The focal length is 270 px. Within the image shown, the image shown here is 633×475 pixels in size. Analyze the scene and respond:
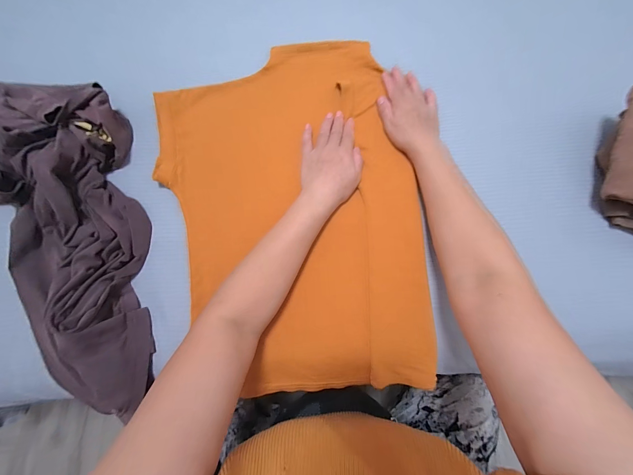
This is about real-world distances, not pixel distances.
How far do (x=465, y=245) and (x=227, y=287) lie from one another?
0.944ft

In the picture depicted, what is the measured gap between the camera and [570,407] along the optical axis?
0.181m

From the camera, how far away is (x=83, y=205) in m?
0.377

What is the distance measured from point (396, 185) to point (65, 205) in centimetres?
46.3

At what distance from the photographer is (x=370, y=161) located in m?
0.413

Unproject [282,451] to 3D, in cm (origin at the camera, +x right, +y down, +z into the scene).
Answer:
(-3.2, 20.1, 25.0)

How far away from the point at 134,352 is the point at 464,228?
44.6 centimetres

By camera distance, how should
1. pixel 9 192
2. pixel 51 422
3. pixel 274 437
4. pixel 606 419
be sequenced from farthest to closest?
pixel 51 422, pixel 9 192, pixel 274 437, pixel 606 419

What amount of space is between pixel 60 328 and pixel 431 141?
52.7cm

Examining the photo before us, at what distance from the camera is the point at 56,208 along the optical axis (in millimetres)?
355

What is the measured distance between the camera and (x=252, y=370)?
0.362 metres

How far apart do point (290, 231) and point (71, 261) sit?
0.945 feet

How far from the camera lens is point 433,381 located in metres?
0.354

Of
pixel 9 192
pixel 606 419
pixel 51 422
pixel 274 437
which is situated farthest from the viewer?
pixel 51 422

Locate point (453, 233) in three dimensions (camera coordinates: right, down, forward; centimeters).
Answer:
(17.2, -0.5, 33.4)

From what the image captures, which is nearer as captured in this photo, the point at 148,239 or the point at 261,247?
the point at 261,247

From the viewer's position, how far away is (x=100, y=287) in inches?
13.63

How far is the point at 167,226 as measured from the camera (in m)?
0.405

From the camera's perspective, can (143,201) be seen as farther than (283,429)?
Yes

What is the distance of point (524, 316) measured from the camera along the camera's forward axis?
23.9 centimetres

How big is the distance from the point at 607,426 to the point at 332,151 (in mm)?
370

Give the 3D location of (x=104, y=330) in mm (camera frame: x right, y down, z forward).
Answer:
(-265, 116, 333)

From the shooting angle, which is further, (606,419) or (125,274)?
(125,274)
